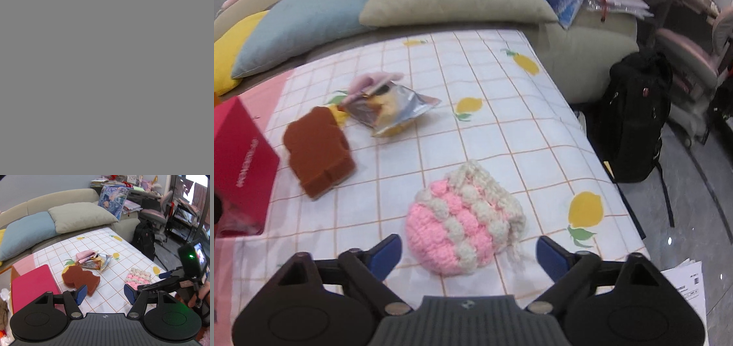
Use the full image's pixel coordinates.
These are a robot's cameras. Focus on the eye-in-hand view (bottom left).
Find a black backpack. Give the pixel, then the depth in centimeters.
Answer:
(144, 240), 82.5 centimeters

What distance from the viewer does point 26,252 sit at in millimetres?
449

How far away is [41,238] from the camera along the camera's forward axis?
460 millimetres

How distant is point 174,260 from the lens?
1096 mm

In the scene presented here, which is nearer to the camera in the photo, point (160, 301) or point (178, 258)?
point (160, 301)

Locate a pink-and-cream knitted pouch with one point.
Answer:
(137, 278)

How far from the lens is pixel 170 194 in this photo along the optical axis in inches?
33.61

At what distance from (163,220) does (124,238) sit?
31.23 inches

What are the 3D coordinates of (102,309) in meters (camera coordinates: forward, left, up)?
(0.260, 0.008, -0.134)

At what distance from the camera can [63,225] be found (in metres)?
0.49

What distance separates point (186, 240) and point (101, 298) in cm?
196.9

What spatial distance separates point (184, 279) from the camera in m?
0.13

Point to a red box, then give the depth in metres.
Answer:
[31,286], 0.161 metres

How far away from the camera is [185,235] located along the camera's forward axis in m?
1.42

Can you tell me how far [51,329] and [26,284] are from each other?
0.19m

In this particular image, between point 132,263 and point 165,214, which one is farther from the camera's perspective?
point 165,214

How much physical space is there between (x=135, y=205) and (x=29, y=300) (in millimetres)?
1096

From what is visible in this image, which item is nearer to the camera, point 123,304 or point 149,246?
point 123,304

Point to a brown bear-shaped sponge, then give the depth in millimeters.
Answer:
(80, 279), 293 millimeters

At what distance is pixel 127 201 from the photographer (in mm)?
897

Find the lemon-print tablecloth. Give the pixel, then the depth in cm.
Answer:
(105, 246), 48.6 cm

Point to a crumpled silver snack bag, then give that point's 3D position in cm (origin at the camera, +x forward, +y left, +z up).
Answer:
(98,262), at (35.1, 2.6, 0.1)

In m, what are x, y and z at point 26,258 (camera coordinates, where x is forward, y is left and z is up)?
(0.389, 0.414, 0.026)
